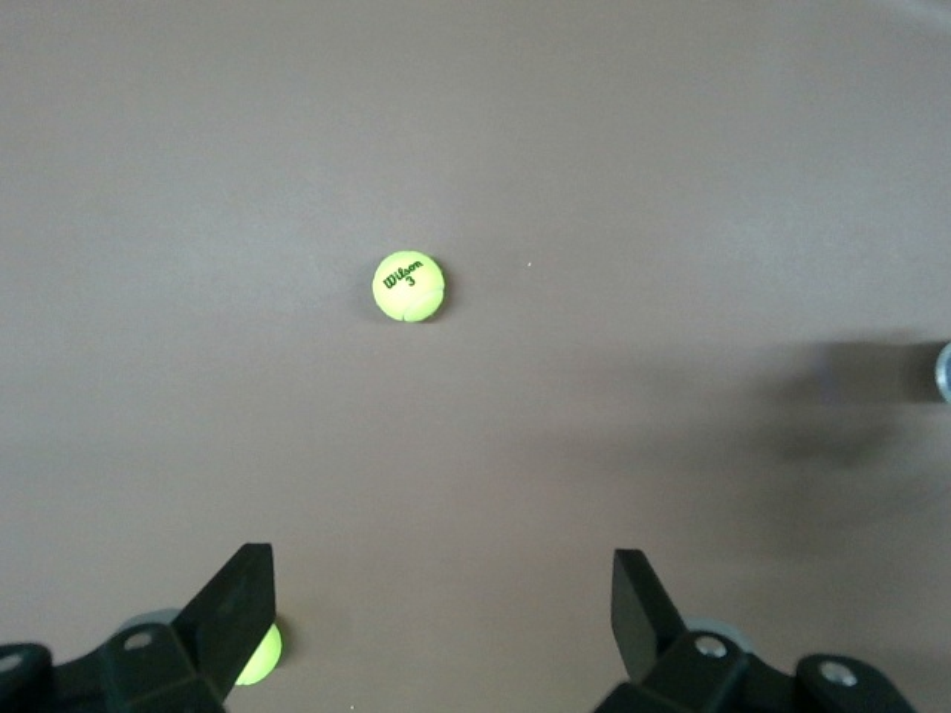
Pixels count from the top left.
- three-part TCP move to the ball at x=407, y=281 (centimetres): 6 left, 10 up, 38 forward
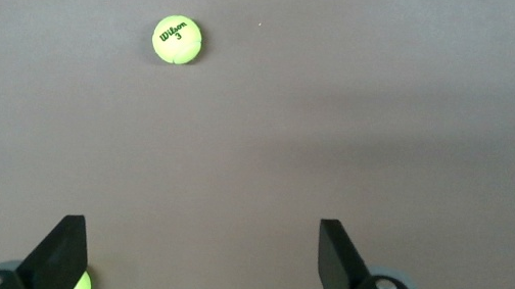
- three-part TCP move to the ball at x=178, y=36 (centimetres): 6 left, 10 up, 38 forward
